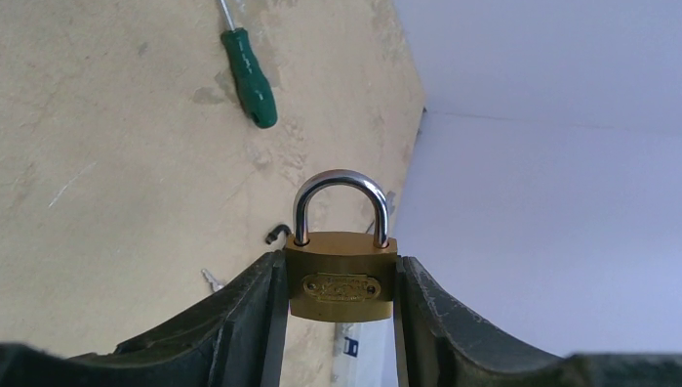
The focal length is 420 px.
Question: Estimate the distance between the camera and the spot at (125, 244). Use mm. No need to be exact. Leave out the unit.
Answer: 296

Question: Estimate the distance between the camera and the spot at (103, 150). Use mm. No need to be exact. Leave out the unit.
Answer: 271

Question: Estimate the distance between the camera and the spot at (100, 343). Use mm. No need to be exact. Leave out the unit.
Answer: 292

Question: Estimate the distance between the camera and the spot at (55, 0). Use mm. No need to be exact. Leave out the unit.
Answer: 233

